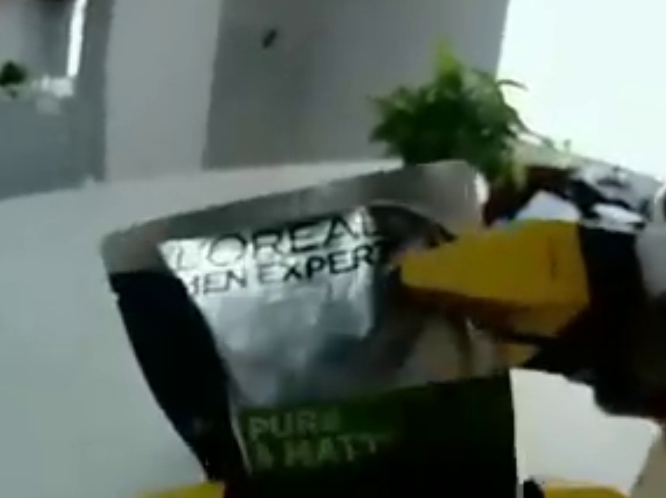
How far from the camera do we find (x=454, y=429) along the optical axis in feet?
0.369

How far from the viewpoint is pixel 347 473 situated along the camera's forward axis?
4.37 inches

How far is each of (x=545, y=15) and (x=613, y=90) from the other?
49.6 centimetres

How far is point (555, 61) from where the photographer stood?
82.36 inches

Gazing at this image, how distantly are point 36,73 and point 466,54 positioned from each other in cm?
481.1

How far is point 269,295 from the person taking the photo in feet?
0.427

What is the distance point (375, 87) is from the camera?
107.86 inches

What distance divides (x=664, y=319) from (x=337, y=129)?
293.9 cm

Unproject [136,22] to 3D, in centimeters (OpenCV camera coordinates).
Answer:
(-108.3, -123.6, 235.5)

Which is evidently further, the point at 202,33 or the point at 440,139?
the point at 202,33

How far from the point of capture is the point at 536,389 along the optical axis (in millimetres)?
487

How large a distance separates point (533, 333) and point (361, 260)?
5.2cm

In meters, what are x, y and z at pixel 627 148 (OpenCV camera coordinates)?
(1.339, -0.479, 1.958)

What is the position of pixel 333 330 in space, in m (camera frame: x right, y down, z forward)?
(0.000, 0.021, 0.124)

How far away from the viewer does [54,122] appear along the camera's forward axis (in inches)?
43.34

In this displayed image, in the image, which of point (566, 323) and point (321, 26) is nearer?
point (566, 323)

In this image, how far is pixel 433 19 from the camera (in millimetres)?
2437

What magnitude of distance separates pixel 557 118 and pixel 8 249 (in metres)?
2.253

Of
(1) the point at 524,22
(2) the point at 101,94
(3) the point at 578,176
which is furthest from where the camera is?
(2) the point at 101,94

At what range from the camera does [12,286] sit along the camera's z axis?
0.576 metres

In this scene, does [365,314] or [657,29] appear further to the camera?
[657,29]

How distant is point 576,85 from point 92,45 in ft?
8.471

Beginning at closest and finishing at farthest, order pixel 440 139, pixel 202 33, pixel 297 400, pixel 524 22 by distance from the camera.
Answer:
1. pixel 297 400
2. pixel 440 139
3. pixel 524 22
4. pixel 202 33
